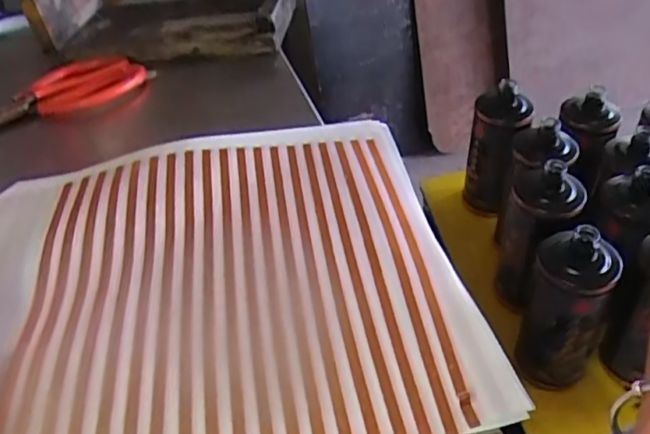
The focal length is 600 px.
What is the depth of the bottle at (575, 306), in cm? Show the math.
Edge pixels: (590, 224), (542, 387)
True size ≈ 17.3 cm
Size in the image = √((590 - 542)² + (387 - 224)²) = 170 px
Depth = focal length · true size / size in the image = 600 · 17.3 / 170 = 61.1 cm
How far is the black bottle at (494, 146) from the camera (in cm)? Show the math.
Edge pixels: (514, 81), (468, 205)
True size ≈ 18.4 cm
Size in the image = √((514 - 468)² + (205 - 81)²) = 132 px
Depth = focal length · true size / size in the image = 600 · 18.4 / 132 = 83.6 cm
